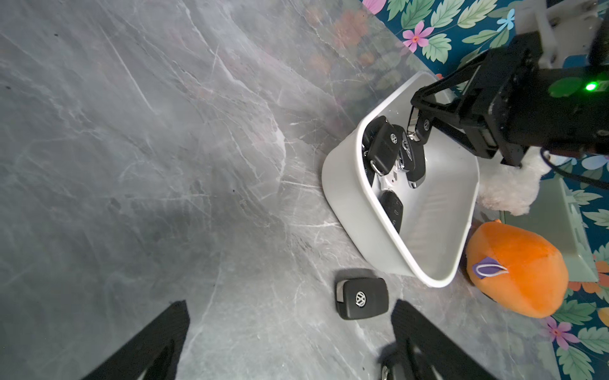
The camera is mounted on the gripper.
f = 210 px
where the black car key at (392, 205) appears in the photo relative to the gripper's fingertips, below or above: above
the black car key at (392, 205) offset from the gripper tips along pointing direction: 15.5 centimeters
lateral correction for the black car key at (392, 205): right
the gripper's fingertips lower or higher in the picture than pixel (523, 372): higher
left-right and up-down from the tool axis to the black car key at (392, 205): right: 11.6 centimeters and down: 3.9 centimeters
